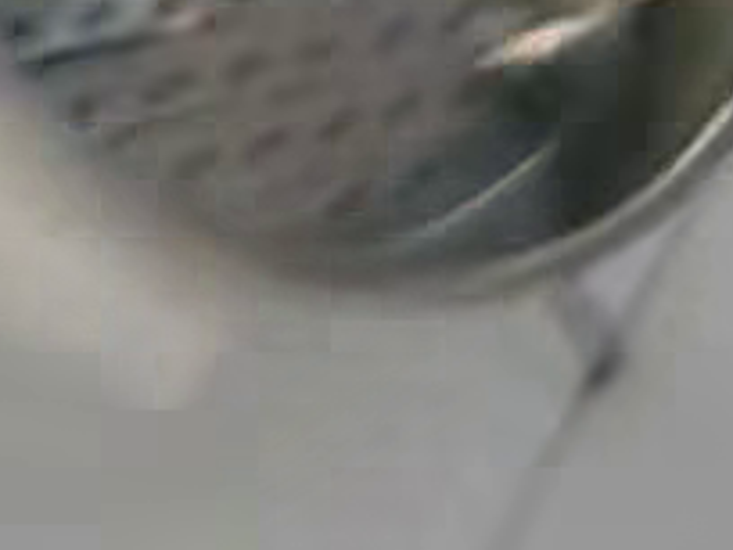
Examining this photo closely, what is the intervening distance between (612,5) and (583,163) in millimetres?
51

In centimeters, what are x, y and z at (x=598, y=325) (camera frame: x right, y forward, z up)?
(11.6, 62.1, -2.7)

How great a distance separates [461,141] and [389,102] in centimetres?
2.7

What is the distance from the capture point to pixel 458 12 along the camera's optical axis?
380 mm

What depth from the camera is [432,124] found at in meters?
0.384

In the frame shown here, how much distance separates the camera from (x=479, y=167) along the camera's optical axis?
0.389 metres

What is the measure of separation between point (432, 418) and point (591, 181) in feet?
0.729

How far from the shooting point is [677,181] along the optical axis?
0.369 m

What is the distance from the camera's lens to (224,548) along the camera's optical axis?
52.0 cm

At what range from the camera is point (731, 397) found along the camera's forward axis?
615mm

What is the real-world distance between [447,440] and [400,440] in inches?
1.06

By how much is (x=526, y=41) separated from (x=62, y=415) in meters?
0.236

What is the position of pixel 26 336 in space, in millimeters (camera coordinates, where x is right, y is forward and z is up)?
(-138, 466, -25)

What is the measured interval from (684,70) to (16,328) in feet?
0.869

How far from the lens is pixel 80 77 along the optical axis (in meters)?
0.328

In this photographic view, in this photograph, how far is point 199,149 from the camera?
349 millimetres

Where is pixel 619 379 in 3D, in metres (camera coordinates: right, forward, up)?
(0.126, 0.616, -0.054)

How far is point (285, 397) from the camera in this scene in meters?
0.531
